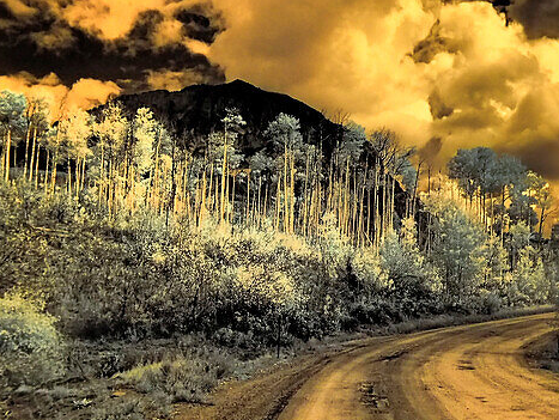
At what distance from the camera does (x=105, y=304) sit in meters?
18.4

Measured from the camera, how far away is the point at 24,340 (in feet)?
39.1

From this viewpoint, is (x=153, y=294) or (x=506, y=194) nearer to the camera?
(x=153, y=294)

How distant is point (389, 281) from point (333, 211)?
38.2 meters

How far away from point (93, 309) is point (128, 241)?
686 centimetres

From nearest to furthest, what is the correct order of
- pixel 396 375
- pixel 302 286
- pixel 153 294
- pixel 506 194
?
pixel 396 375, pixel 153 294, pixel 302 286, pixel 506 194

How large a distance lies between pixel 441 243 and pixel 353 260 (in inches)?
469

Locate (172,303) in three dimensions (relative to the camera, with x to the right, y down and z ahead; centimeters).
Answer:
(-361, 348, 1947)

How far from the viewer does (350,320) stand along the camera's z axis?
2693 centimetres

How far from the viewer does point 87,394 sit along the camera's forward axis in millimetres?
10850

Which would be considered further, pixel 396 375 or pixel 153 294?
pixel 153 294

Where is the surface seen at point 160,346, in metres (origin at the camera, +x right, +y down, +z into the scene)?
(-3.45, 4.31, 16.67)

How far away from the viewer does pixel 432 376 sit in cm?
1206

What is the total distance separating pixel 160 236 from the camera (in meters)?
24.2

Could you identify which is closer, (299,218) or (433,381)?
(433,381)

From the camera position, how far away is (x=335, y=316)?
25.4 meters

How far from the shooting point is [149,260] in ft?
70.3

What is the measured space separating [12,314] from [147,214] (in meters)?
24.7

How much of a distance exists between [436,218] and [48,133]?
5900cm

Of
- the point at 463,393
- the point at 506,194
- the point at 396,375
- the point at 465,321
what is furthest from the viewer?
the point at 506,194

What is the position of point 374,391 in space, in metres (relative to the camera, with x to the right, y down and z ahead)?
(2.11, 3.94, 10.59)

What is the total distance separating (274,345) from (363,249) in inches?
754

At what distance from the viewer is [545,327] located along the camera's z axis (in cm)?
2467
